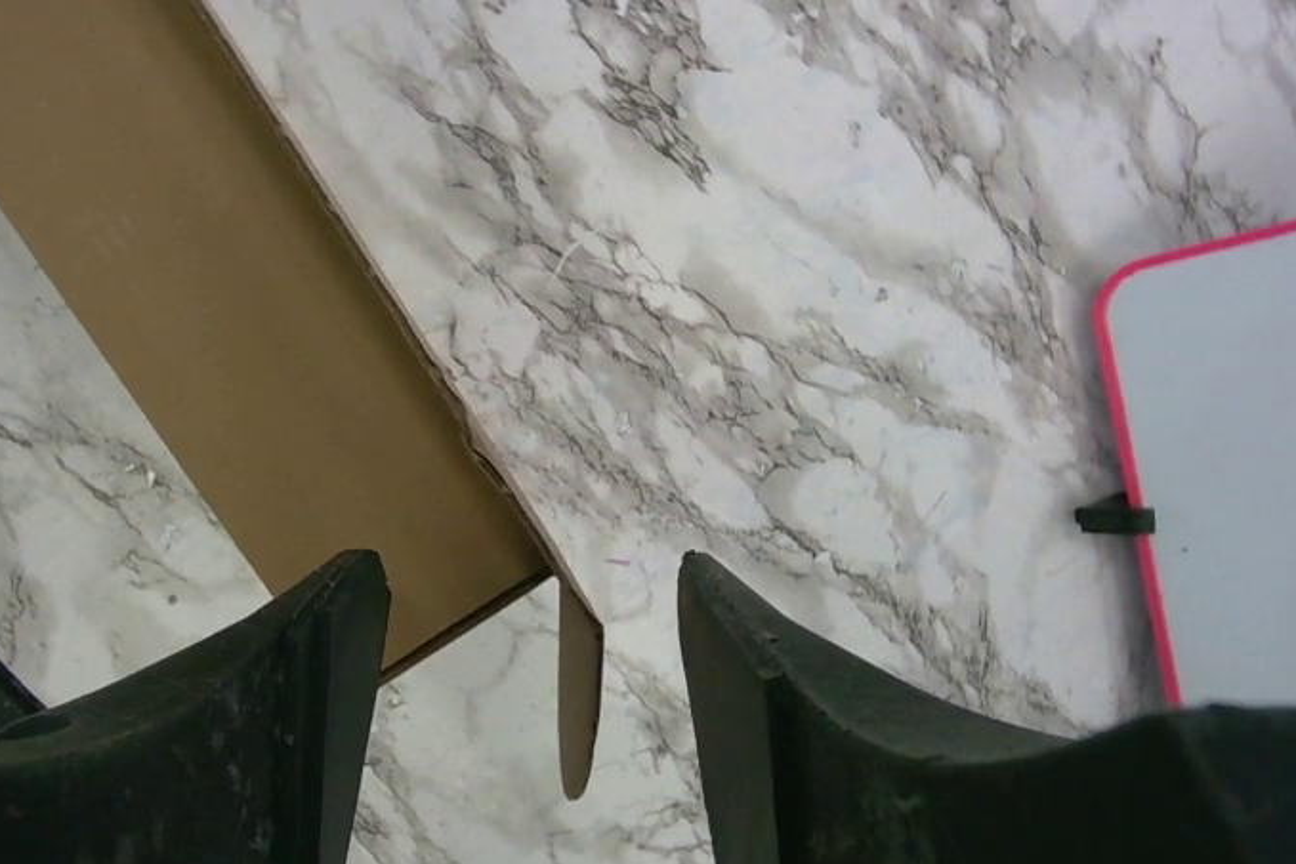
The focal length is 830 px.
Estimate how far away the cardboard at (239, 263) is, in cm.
19.1
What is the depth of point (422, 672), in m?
0.382
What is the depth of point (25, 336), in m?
0.346
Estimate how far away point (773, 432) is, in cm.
40.4
